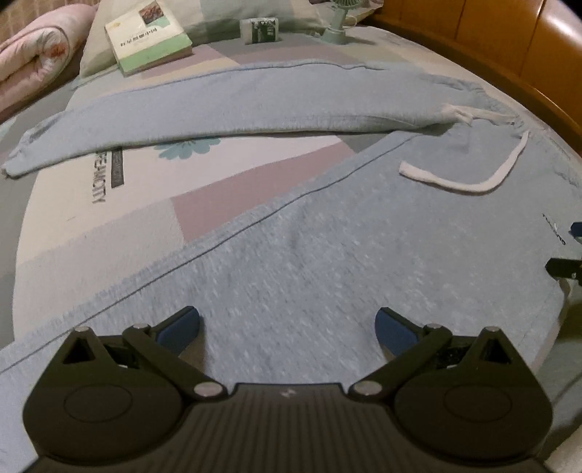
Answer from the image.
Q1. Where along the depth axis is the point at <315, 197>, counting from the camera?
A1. roughly 203 millimetres

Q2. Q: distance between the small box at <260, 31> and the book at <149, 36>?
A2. roughly 259 millimetres

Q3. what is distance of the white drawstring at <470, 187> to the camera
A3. roughly 220 millimetres

